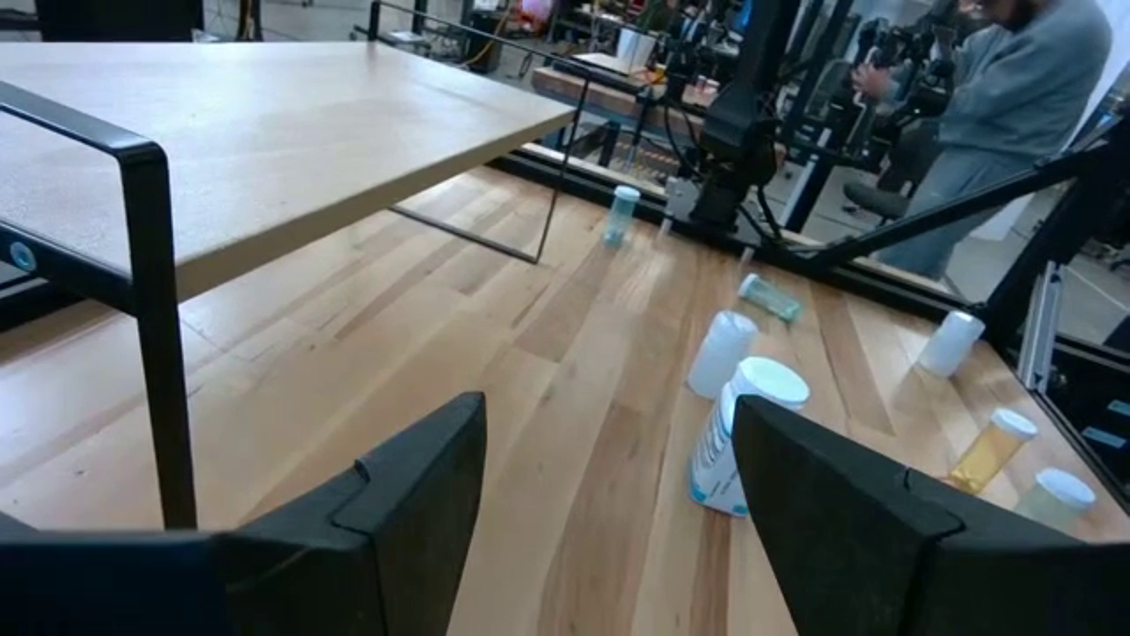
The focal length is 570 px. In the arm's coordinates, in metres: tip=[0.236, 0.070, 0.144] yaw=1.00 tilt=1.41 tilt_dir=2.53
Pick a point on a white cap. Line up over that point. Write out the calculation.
White cap: at (1056, 479)
Going straight down, the gripper lands: below the picture
Offset right in the picture ≈ 0.317 m
Offset up in the picture ≈ 0.164 m
Picture right, in the arm's axes = (cos(yaw), sin(yaw)) = (cos(1.00), sin(1.00)) = (0.540, 0.841)
Picture up, in the arm's axes = (-sin(yaw), cos(yaw)) = (-0.841, 0.540)
Move = offset right × picture right + offset up × picture up = 0.317 × (0.540, 0.841) + 0.164 × (-0.841, 0.540) = (0.033, 0.355) m
Target = tip + move = (0.236, 0.070) + (0.033, 0.355) = (0.269, 0.425) m
Distance to move = √(0.033² + 0.355²) = 0.357 m
Already lined up (within 0.02 m)? 0.357 ≥ 0.02, so no
